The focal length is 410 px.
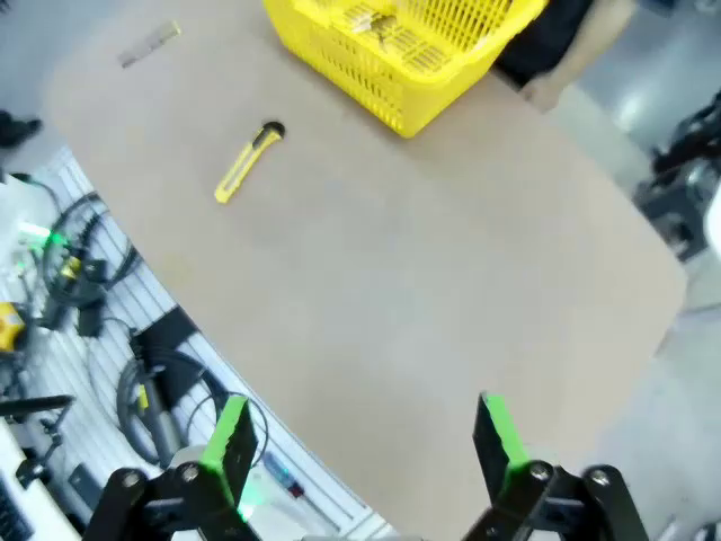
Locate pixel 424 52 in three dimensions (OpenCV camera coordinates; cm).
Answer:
(10.2, -36.7, 58.5)

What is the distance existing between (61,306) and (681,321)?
7.154ft

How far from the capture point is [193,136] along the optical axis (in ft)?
1.884

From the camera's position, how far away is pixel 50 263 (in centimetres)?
66.6

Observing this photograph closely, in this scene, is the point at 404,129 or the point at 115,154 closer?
the point at 404,129

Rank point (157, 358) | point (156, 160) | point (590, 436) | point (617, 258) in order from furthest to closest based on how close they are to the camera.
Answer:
point (157, 358) > point (156, 160) > point (617, 258) > point (590, 436)

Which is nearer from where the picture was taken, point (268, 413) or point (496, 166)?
point (496, 166)

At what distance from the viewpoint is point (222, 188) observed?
54.7cm

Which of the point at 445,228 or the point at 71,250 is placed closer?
the point at 445,228

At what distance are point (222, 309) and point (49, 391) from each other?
502 millimetres

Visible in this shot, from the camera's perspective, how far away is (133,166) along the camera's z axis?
57.0cm

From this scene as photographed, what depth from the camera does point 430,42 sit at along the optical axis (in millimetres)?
587

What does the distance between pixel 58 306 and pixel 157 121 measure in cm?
40.9

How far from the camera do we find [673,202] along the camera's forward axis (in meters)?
1.161

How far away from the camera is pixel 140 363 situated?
61.8 centimetres

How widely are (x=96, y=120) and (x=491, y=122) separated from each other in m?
0.676

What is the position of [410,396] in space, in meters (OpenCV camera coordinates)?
(0.064, 0.148, 0.507)

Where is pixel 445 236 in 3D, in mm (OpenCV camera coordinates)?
(114, -59, 541)

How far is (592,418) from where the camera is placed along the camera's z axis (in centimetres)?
49.4

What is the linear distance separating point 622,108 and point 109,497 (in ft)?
7.214

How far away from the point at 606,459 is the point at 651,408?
0.994 feet

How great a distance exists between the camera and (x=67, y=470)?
609mm

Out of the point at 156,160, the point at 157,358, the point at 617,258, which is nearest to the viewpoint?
the point at 617,258
